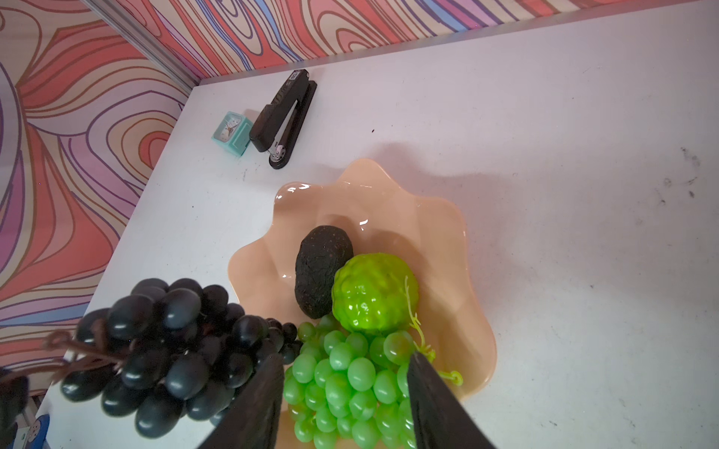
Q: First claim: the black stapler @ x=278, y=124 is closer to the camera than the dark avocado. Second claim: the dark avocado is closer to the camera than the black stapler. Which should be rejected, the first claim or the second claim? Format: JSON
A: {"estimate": "the first claim"}
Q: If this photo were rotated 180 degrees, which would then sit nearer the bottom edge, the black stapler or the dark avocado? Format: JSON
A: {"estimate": "the black stapler"}
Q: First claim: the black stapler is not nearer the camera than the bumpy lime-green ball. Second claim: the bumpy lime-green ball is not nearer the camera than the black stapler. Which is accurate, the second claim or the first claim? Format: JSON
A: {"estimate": "the first claim"}
